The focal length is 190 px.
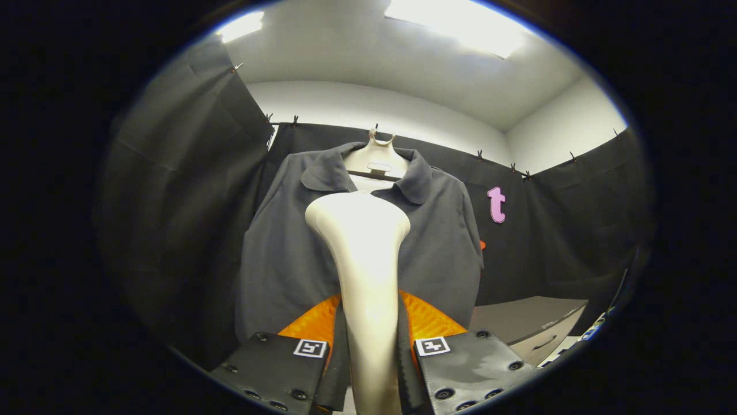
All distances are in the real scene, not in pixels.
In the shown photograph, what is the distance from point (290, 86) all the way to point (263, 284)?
9.313 feet

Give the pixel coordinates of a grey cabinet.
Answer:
(530, 325)

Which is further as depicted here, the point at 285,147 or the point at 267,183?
the point at 285,147

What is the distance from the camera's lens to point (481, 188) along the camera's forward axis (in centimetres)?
116.3

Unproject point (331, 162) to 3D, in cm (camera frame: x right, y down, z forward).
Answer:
(-8.0, -11.5, 34.6)

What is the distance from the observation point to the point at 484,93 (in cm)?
164.0

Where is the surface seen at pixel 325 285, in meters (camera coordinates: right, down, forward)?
(-0.077, 0.128, 0.276)

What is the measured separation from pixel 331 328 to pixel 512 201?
1569 mm

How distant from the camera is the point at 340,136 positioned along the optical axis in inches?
45.40

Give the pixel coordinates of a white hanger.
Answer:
[377, 158]

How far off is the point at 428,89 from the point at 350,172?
2481mm

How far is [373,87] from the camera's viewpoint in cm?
199.7

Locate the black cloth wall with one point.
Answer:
[185, 172]

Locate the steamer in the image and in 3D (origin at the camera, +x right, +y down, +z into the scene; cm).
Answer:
(364, 271), at (-0.6, 4.1, 11.5)

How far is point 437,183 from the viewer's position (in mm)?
388

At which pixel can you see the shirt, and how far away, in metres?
(288, 260), 0.272 metres

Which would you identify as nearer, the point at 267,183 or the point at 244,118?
the point at 244,118

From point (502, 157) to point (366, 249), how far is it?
2806 mm

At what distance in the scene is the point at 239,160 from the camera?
0.77 metres

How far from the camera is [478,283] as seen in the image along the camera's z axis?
0.30 m

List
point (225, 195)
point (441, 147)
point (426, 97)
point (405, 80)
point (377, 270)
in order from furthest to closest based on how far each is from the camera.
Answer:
point (426, 97) > point (405, 80) > point (441, 147) > point (225, 195) > point (377, 270)

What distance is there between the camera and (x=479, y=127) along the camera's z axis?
7.040 feet
